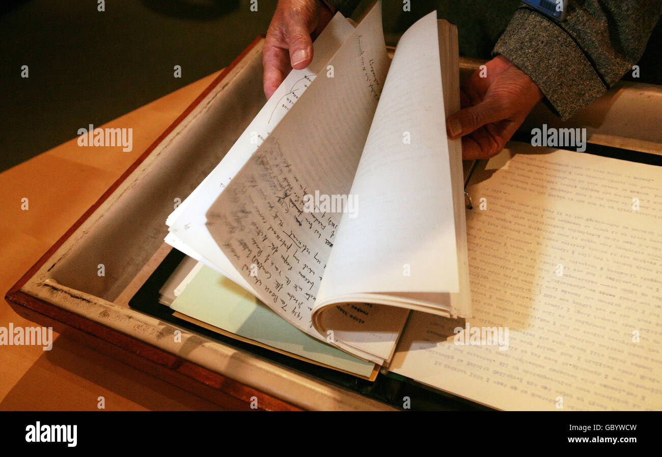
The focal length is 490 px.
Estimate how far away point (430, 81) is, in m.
0.45
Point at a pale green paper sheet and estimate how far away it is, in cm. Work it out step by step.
Location: (255, 320)
Edges: (186, 288), (368, 373)
Size in the image = sqrt((368 - 186)^2 + (373 - 288)^2) = 201 px
Physical size ≈ 18.0 cm
Distance = focal length * physical size / size in the image = 490 * 18.0 / 201 = 43.9 cm
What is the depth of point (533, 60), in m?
0.53
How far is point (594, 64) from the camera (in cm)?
52.2
